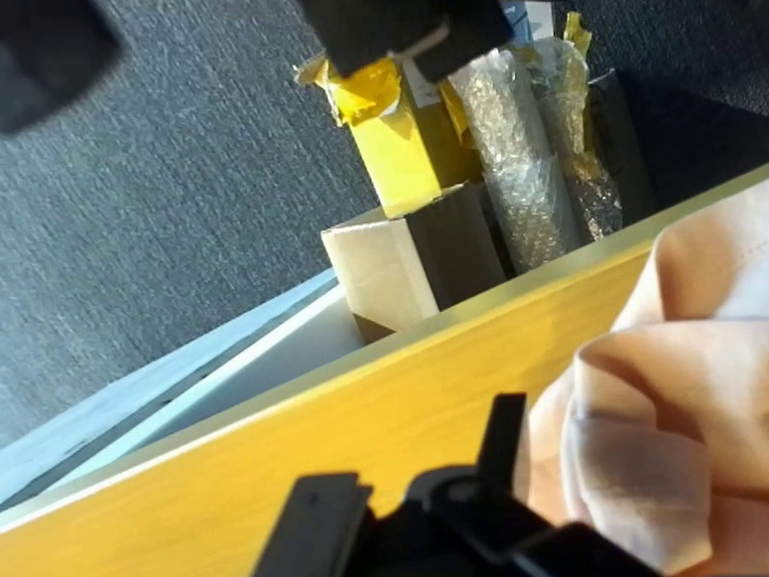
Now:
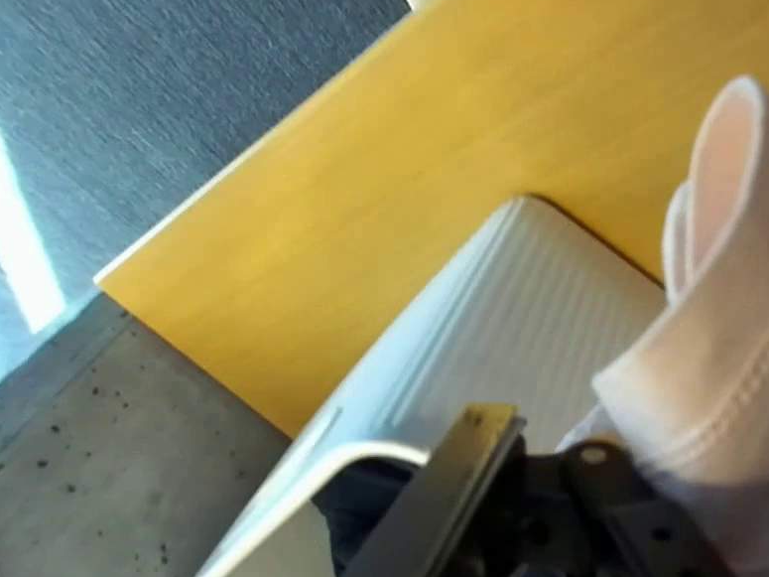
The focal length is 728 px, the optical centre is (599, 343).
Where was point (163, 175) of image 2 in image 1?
[78, 362]
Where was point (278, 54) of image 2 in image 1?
[227, 266]
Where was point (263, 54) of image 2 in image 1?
[212, 264]
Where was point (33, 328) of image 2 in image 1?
out of view
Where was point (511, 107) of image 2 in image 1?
hidden
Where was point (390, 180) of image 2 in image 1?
[199, 566]
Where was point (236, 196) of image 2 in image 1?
[15, 545]
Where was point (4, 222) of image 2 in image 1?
out of view
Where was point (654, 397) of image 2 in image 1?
moved
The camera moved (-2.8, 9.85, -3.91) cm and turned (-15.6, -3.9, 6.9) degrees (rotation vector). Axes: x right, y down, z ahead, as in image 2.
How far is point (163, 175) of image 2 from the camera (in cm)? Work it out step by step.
Match in image 1: (78, 362)
Lens distortion: small
With the camera's turn undone = (78, 362) rotated by (15.6, 3.9, -6.9) degrees = (135, 223)
Disparity in y = 223 - 175 = 48 px
Pixels from centre = 223 - 343 = -120 px
Depth = (focal length * move down - pixels from centre * move ahead) / disparity = (728 * 9.85 - (-120) * (-3.91)) / 48 = (7170.8 - 469.2) / 48 = 6701.6 / 48 = 139.6 cm
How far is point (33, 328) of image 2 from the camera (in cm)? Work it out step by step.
Match in image 1: out of view, so can't triangulate
Estimated depth: about 176.2 cm
